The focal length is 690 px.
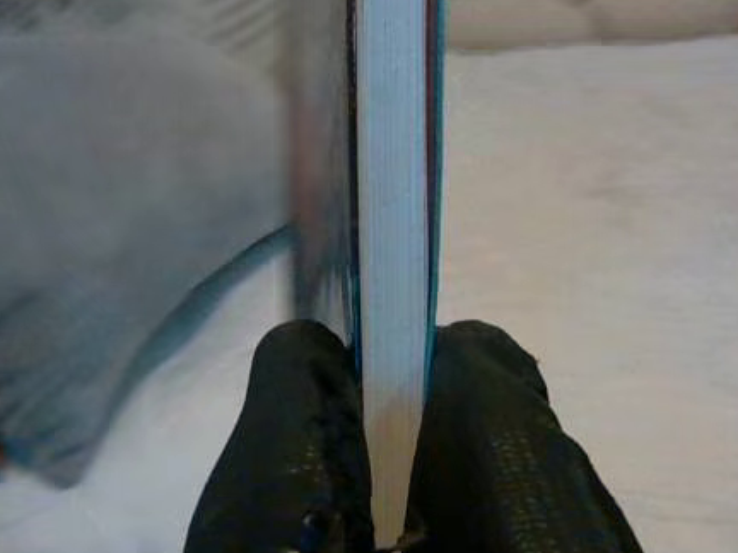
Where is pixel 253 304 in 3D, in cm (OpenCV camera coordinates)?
(-8.8, 2.2, 52.8)

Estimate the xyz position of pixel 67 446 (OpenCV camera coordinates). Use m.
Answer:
(-0.174, 0.098, 0.390)

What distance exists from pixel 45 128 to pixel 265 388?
0.40 meters

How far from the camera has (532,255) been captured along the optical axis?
58.7cm

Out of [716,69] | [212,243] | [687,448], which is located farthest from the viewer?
[716,69]

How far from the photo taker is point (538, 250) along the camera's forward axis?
1.954 feet

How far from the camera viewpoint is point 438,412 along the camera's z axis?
77mm

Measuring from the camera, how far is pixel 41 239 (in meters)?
0.38

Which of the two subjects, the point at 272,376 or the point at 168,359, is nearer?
the point at 272,376

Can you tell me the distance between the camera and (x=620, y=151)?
80.3cm

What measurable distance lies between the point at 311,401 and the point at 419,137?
3.1 centimetres

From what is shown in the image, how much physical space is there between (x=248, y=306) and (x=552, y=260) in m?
0.25

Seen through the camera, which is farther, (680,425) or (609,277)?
(609,277)

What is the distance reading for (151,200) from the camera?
1.462ft

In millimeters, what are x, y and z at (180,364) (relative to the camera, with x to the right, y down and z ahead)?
(-130, 61, 471)

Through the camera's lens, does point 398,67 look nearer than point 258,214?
Yes

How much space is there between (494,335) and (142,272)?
0.38m

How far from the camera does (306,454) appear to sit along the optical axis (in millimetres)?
66

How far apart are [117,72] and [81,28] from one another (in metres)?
0.17

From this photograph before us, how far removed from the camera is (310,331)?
8.9 cm

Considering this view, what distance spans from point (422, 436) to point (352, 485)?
0.01m

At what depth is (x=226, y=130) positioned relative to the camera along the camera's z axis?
0.53m

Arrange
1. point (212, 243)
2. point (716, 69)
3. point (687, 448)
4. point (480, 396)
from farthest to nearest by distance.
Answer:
point (716, 69), point (212, 243), point (687, 448), point (480, 396)
